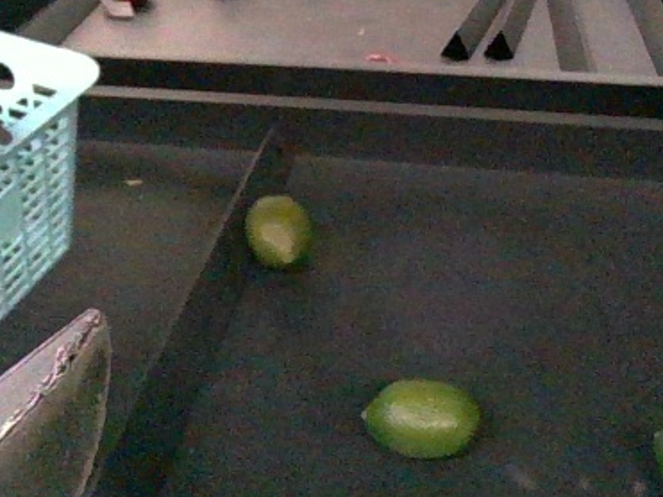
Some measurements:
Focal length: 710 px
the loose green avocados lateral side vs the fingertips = right
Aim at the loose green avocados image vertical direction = down
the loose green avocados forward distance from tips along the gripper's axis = 28.8 cm
